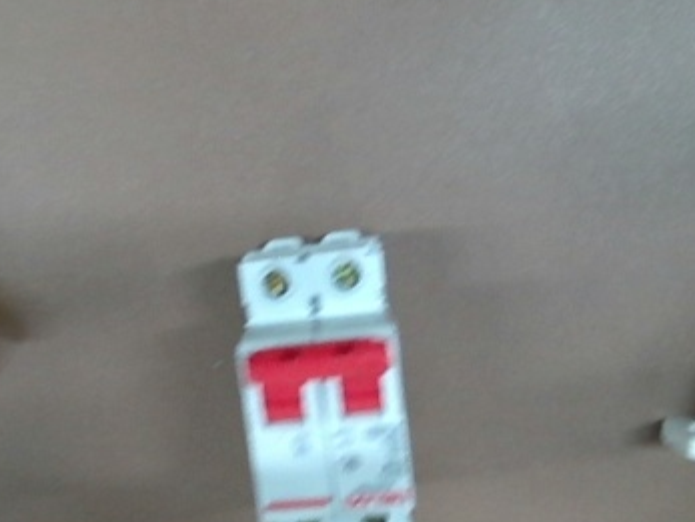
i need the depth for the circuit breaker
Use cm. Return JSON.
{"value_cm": 17.5}
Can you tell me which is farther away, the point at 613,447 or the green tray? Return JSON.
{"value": null}
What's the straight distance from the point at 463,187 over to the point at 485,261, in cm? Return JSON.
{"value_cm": 2.3}
